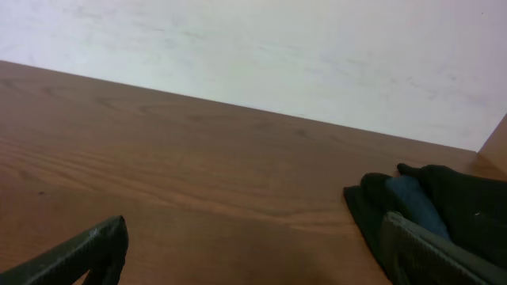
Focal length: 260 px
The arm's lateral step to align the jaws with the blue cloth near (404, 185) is nine inches to the right.
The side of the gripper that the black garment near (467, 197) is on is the right.
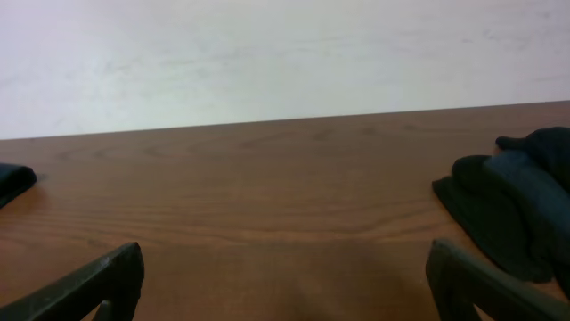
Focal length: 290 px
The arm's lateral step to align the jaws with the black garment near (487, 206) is nine inches to the right.
